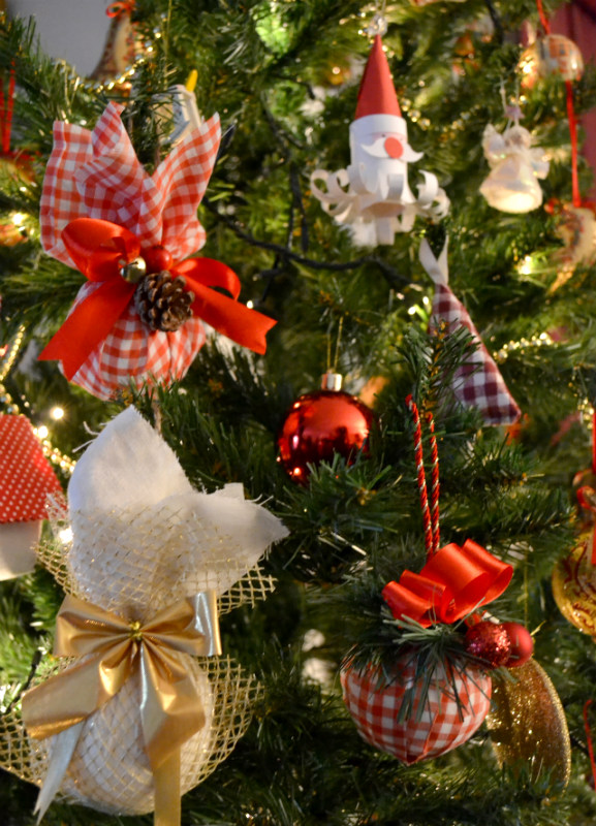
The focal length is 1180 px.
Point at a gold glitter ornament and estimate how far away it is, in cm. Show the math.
Position in the image: (530, 724)
Opposite edges: (515, 669), (553, 782)
Span in the image = √((553 − 515)² + (782 − 669)²) = 119 px
True span ≈ 6.6 cm
Distance = focal length × true span ÷ span in the image = 1180 × 6.6 ÷ 119 = 65.4 cm
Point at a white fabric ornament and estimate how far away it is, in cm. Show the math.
Position in the image: (136, 584)
Opposite edges: (124, 814), (164, 442)
Span in the image = √((164 − 124)² + (814 − 442)²) = 374 px
True span ≈ 17.8 cm
Distance = focal length × true span ÷ span in the image = 1180 × 17.8 ÷ 374 = 56.2 cm
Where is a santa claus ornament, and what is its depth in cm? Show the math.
Position in the image: (377, 167)
Opposite edges: (377, 35), (379, 242)
Span in the image = √((379 − 377)² + (242 − 35)²) = 207 px
True span ≈ 13.3 cm
Distance = focal length × true span ÷ span in the image = 1180 × 13.3 ÷ 207 = 75.8 cm
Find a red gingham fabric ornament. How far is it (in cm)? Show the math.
Position in the image: (146, 215)
Opposite edges: (119, 105), (139, 384)
Span in the image = √((139 − 119)² + (384 − 105)²) = 280 px
True span ≈ 15.2 cm
Distance = focal length × true span ÷ span in the image = 1180 × 15.2 ÷ 280 = 64.1 cm
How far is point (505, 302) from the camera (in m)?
0.918
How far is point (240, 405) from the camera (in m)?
0.768
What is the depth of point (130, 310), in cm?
65.9
